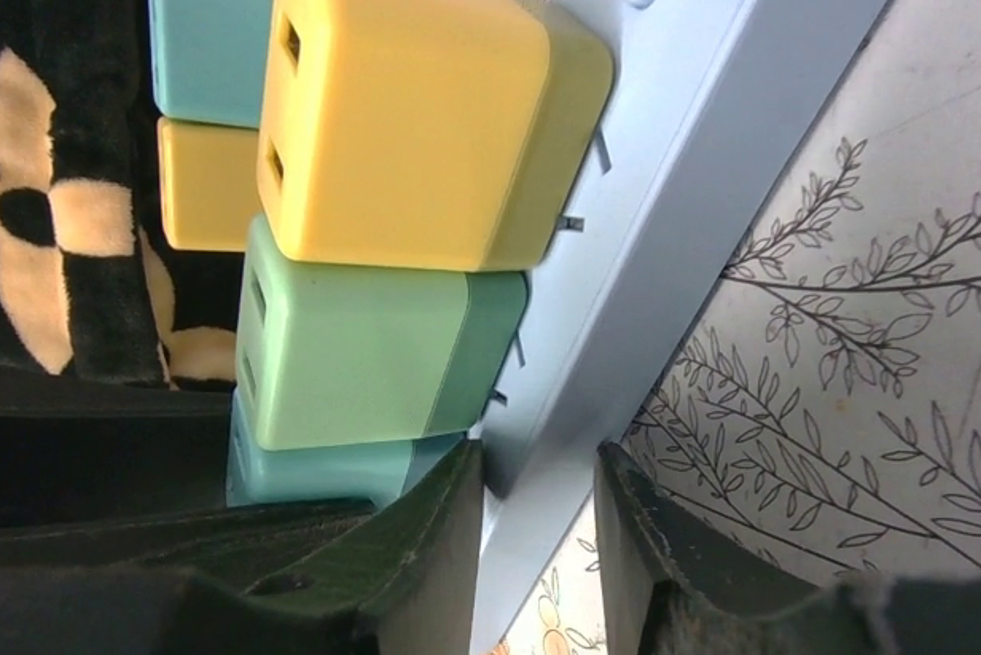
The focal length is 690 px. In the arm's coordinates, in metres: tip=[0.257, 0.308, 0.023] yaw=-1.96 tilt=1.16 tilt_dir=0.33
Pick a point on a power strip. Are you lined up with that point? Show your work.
Power strip: pixel (736, 51)
Where the gripper would land if it went straight down: (539, 459)
Gap right in the picture ~ 0.059 m
Gap up in the picture ~ 0.066 m
Picture right, in the arm's axes = (cos(yaw), sin(yaw)) = (cos(-1.96), sin(-1.96)) = (-0.379, -0.925)
Picture up, in the arm's axes = (-sin(yaw), cos(yaw)) = (0.925, -0.379)
Move = gap right * picture right + gap up * picture up = 0.059 * (-0.379, -0.925) + 0.066 * (0.925, -0.379) = (0.039, -0.080) m
Goal = tip + move = (0.257, 0.308) + (0.039, -0.080) = (0.296, 0.228) m
Length of the move = sqrt(0.039**2 + (-0.080)**2) = 0.089 m
Lined up (within 0.02 m)? 0.089 >= 0.02, so no
